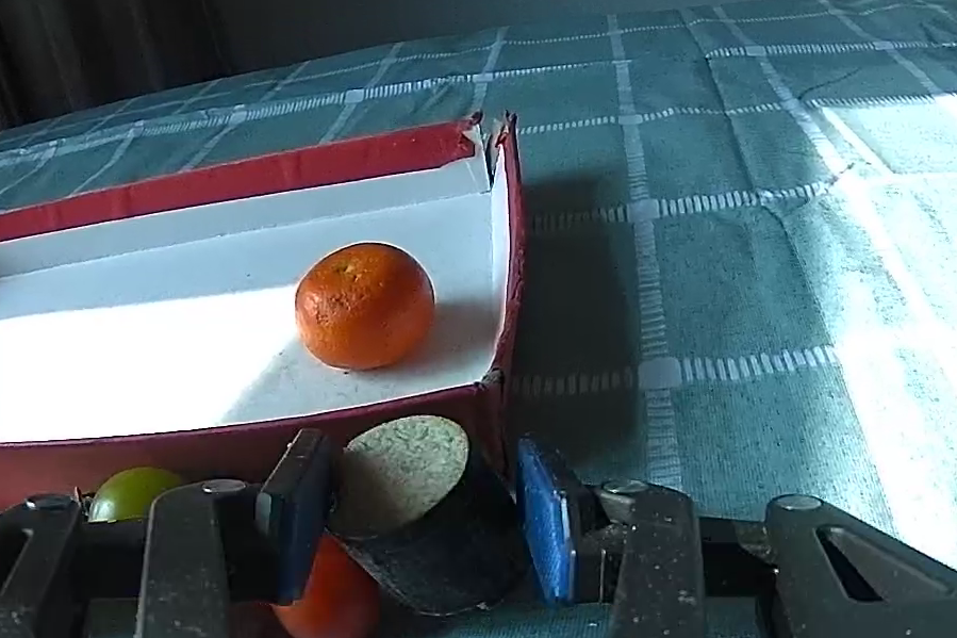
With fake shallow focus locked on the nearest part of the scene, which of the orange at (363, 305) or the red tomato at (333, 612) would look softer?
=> the orange
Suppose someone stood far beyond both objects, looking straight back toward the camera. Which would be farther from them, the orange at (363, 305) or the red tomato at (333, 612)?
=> the red tomato
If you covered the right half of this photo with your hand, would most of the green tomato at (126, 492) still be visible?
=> yes
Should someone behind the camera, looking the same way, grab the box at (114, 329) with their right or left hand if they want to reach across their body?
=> right
